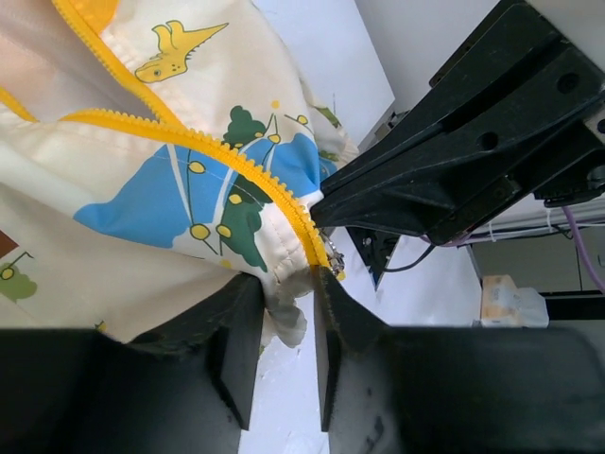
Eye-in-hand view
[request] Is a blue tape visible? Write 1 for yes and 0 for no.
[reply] 0
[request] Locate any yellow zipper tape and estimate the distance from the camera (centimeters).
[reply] (236, 156), 14.2 cm
